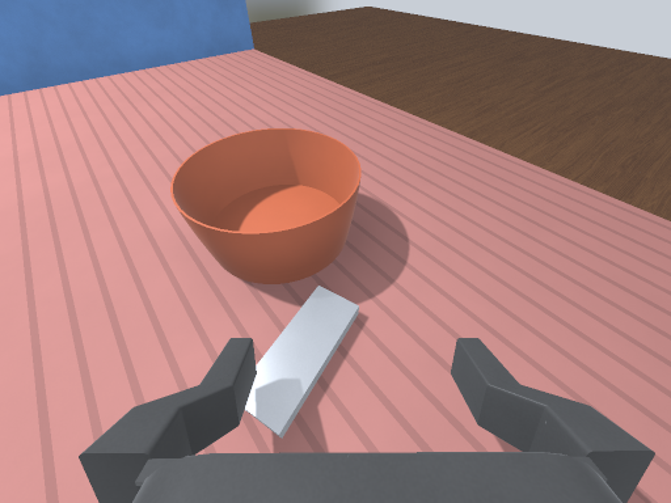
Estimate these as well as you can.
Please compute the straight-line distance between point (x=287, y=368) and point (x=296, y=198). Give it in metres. 0.137
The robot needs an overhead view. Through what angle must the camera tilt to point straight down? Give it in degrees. 42
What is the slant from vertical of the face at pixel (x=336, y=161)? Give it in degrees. 6
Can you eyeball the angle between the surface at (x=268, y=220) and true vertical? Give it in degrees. 90
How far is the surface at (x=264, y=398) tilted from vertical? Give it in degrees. 90
